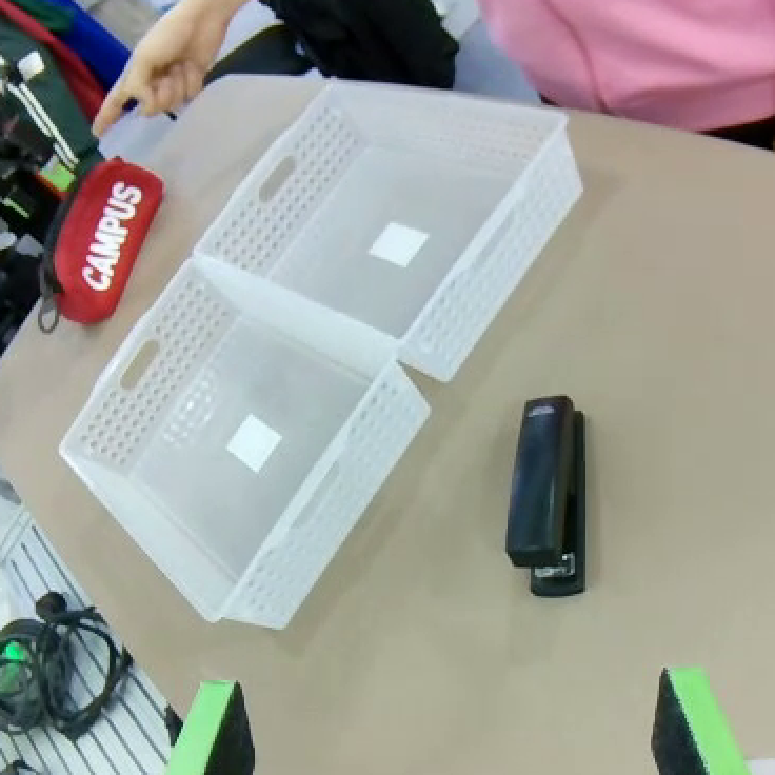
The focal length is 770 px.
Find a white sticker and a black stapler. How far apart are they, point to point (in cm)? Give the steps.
White sticker: pixel (401, 241), depth ≈ 63.3 cm
Black stapler: pixel (546, 525), depth ≈ 41.1 cm
Offset in the image plane ≈ 24.5 cm
Depth offset = 63.3 − 41.1 = 22.2 cm
Total distance = √(offset in the image plane² + depth offset²) = √(24.5² + 22.2²) = 33.1 cm
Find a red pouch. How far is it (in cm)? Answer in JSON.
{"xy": [100, 228], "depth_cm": 82.4}
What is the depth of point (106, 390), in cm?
64.1
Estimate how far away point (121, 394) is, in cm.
65.1
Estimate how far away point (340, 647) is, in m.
0.504
